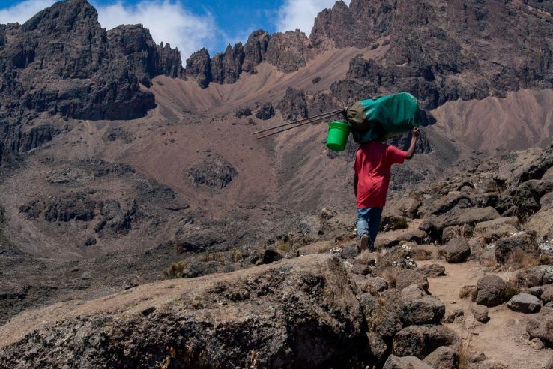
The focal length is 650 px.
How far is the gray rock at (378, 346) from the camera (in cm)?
547.3
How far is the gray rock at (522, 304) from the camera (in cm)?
666.0
